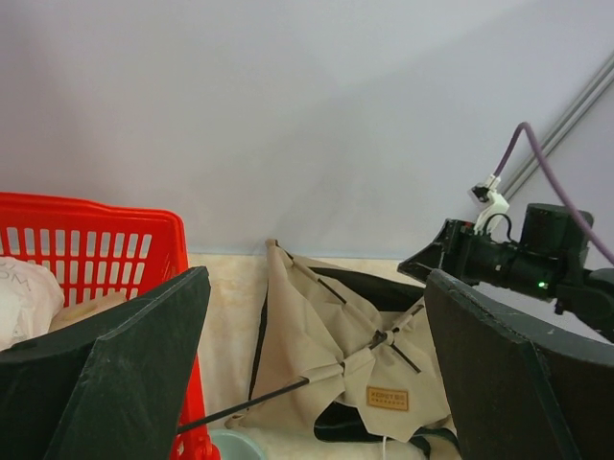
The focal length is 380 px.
### I need to know: is the spot at (463, 140) nearer the camera than the spot at (388, 357) is?
A) Yes
B) No
B

### Is the spot at (402, 187) in front of the spot at (282, 306), as seen from the camera?
A) Yes
B) No
B

### Tell me the distance between the spot at (463, 140) and the spot at (388, 357).
A) 23.6 centimetres
B) 11.1 centimetres
C) 50.4 centimetres
C

### What's the distance from my viewpoint to the spot at (342, 31)?
A) 57.0 centimetres
B) 27.6 centimetres
A

### In this picture, how far from the camera is the spot at (349, 94)?
A) 298.8 centimetres
B) 139.4 centimetres
C) 640.6 centimetres
D) 65.0 centimetres
D

### Along the viewing direction, how far away is the spot at (277, 326)?
A) 56.1 centimetres
B) 38.5 centimetres
A

### Determine the distance from the spot at (349, 94) to the spot at (402, 187).
A) 48.0 centimetres
B) 80.3 centimetres
C) 134.5 centimetres
D) 28.7 centimetres
D

